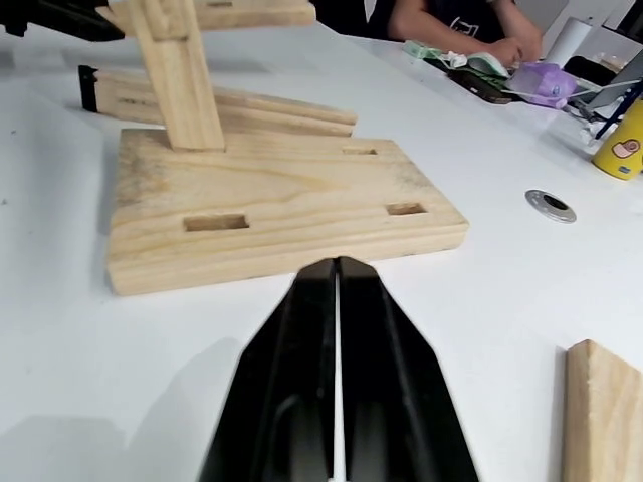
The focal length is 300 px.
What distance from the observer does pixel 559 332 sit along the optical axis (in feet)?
0.695

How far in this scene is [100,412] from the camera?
123 mm

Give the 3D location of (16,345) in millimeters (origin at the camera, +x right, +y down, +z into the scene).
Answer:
(-136, 39, 132)

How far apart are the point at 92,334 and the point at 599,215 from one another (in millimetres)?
496

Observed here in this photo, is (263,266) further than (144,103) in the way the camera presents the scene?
No

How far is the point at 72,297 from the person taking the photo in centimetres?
15.3

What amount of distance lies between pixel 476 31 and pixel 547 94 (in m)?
0.412

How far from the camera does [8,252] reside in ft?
0.526

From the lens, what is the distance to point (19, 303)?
14.4cm

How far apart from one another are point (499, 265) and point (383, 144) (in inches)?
6.17

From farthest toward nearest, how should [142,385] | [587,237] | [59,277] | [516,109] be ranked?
1. [516,109]
2. [587,237]
3. [59,277]
4. [142,385]

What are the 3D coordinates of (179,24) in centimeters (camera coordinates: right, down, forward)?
(-8.7, -13.6, 17.8)

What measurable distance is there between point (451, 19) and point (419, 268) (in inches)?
40.74

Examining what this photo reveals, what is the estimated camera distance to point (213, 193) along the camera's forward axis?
19.7 cm

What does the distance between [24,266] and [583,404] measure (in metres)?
0.302

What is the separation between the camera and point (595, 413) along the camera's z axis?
15.4cm

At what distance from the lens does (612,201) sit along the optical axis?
1.338 ft

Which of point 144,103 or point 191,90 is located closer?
point 191,90

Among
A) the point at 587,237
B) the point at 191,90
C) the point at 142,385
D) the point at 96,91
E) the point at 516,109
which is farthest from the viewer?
the point at 516,109

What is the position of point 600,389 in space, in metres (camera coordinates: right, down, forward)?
(0.148, 0.073, 0.164)

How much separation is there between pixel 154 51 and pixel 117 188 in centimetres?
8.5

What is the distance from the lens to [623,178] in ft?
1.610

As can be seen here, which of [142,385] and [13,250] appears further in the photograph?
[13,250]
